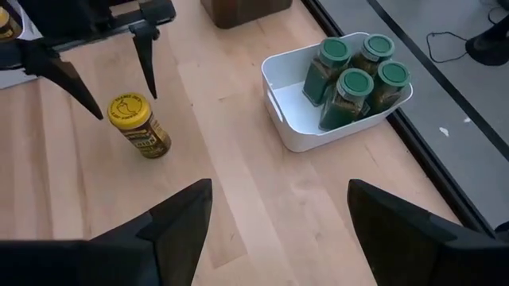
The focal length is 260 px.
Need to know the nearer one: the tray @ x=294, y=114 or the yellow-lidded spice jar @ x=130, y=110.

yellow-lidded spice jar

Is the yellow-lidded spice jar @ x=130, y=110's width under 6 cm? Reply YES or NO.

YES

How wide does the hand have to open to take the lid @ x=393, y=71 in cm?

4.1

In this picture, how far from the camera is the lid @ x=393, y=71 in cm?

34.0

